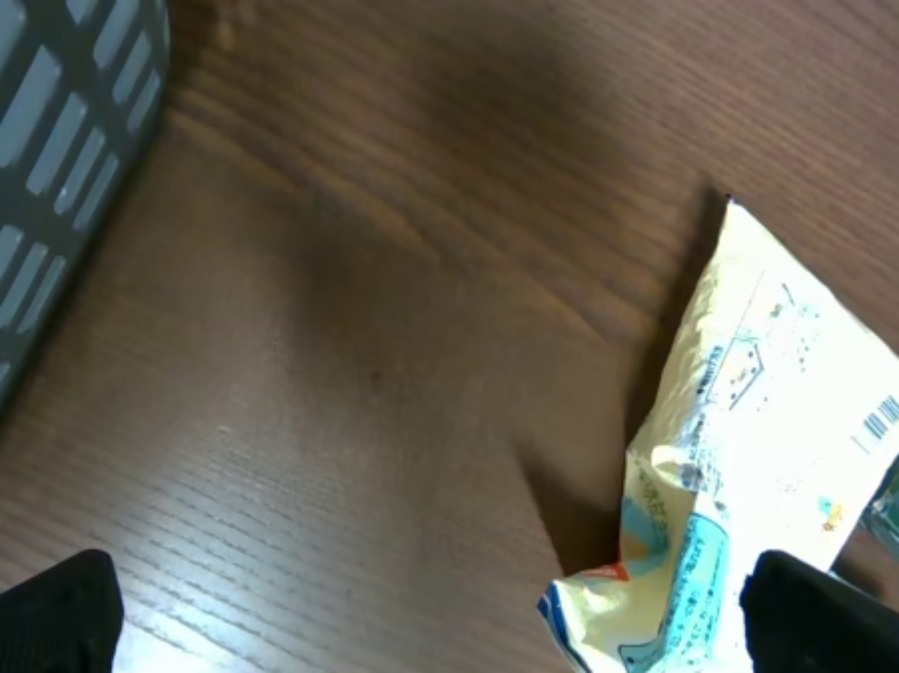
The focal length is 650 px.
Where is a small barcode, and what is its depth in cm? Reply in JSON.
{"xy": [882, 420], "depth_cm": 26.3}
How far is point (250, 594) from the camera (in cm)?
25.4
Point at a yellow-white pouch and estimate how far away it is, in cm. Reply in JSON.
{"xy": [792, 400], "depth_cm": 24.8}
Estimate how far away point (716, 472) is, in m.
0.237
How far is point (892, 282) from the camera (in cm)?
31.4
